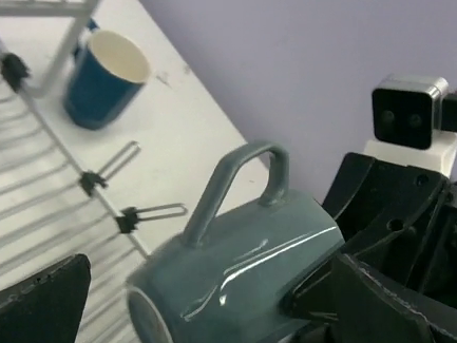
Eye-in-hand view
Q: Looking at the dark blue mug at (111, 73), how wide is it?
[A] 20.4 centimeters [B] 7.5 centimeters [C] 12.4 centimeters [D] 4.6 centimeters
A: [B] 7.5 centimeters
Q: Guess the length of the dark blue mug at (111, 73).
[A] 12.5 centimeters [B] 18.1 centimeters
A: [A] 12.5 centimeters
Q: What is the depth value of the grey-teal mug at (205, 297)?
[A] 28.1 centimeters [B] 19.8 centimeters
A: [B] 19.8 centimeters
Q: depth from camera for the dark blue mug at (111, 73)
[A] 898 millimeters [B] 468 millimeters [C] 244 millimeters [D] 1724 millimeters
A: [B] 468 millimeters
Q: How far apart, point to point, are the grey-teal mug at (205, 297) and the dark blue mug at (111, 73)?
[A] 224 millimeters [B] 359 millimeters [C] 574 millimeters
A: [B] 359 millimeters
